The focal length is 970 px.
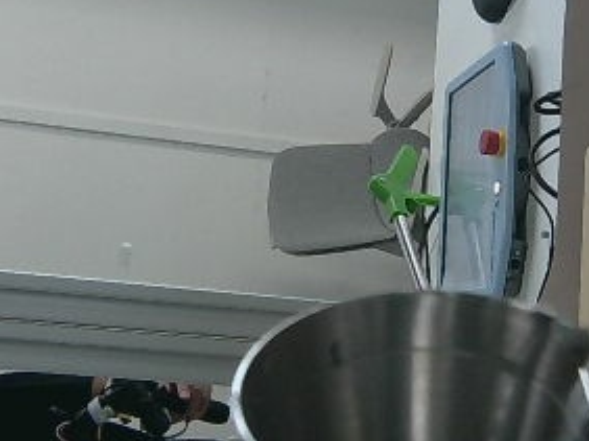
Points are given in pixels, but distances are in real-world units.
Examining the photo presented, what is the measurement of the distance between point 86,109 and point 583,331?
247.3 centimetres

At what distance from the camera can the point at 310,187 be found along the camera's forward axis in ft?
7.309

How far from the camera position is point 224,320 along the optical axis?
645mm

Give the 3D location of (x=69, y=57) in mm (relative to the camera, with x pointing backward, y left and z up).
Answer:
(-2577, 589, 429)

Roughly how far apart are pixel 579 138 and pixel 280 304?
0.818 ft

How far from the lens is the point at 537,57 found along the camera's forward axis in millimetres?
1042

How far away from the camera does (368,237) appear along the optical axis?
2.084 metres

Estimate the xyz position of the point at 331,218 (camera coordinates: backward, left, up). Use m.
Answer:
(-2.138, -0.081, 0.005)

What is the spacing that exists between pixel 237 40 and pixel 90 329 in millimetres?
2102

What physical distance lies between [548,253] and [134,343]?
1.614 feet

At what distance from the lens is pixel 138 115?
258.9 centimetres

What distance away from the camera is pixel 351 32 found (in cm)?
271.4

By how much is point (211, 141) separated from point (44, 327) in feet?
6.545

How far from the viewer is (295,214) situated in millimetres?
2157

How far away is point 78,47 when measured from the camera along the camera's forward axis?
8.477 feet

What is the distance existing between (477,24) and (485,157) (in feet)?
0.823

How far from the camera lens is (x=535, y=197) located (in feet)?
3.309

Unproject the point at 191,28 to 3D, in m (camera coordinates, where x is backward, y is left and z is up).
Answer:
(-2.639, 0.280, 0.522)
